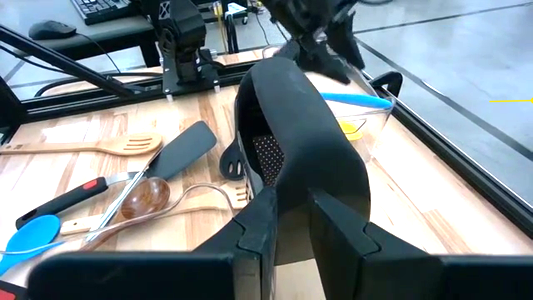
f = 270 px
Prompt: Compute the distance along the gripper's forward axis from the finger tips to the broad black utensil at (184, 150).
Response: About 30.6 centimetres.

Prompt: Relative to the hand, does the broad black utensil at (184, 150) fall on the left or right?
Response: Confirmed: left.

